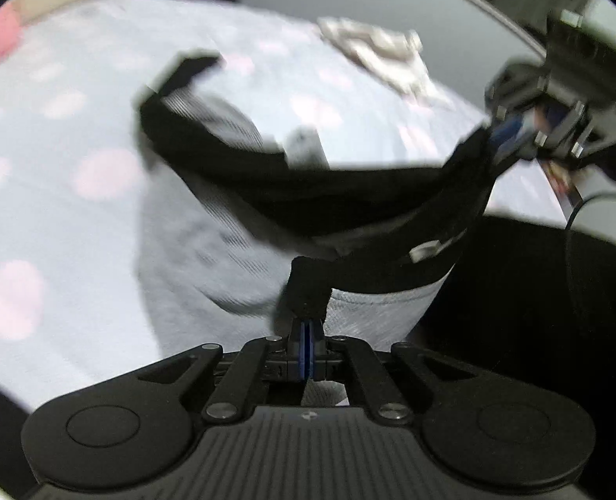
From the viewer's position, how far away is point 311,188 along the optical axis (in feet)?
0.711

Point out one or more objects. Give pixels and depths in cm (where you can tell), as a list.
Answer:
- white garment [378, 41]: 50.5 cm
- black garment [346, 194]

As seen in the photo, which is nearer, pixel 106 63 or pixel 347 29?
pixel 106 63

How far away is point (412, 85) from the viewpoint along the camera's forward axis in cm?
51.0

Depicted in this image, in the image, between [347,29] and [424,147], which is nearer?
[424,147]

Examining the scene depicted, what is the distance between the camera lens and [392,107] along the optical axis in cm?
46.0

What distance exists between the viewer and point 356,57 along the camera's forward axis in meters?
0.535

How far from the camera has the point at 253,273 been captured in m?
0.210

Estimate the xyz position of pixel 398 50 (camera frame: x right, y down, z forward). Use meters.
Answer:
(0.196, -0.435, 0.499)

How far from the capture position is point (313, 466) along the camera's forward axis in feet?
0.141

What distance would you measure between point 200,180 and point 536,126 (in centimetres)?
26.6

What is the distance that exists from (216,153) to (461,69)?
160.0cm

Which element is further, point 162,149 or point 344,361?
point 162,149

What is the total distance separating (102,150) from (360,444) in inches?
13.15

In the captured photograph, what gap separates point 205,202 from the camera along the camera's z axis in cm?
22.8

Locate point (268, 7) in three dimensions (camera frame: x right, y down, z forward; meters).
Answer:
(-0.228, -1.364, 1.188)

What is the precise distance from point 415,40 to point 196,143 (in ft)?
1.993

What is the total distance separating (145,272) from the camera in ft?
0.626
